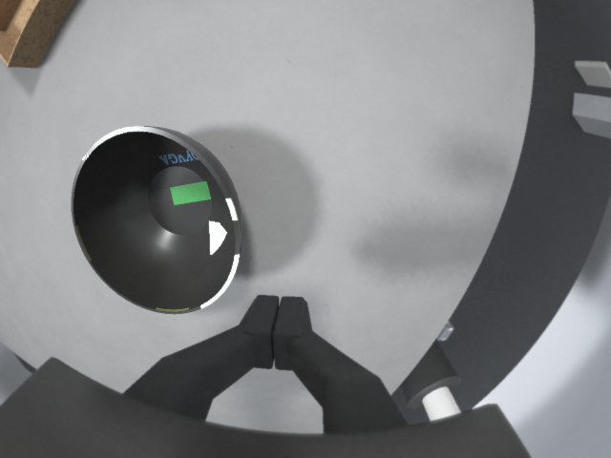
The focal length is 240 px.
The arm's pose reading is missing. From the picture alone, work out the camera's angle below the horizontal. 66°
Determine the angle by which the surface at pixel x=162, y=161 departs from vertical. 50°
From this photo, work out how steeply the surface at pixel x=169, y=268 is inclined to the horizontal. 58°
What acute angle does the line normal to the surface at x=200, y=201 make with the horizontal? 90°
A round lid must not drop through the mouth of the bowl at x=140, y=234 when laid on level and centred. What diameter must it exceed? 9.6 cm
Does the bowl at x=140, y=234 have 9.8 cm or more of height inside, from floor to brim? No
